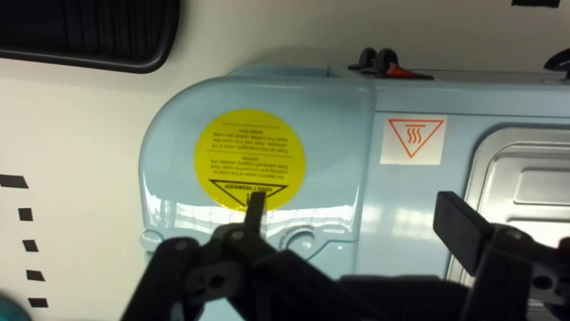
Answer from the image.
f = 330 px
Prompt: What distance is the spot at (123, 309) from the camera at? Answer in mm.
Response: Approx. 514 millimetres

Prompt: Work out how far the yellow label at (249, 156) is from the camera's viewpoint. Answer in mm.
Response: Approx. 198 millimetres

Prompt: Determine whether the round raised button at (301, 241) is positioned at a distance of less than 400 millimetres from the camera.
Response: Yep

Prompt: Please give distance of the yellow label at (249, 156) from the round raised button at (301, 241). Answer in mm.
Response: Approx. 66 millimetres

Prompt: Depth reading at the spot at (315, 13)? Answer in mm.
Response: Approx. 362 millimetres

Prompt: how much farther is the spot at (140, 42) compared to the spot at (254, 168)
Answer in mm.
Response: Approx. 167 millimetres

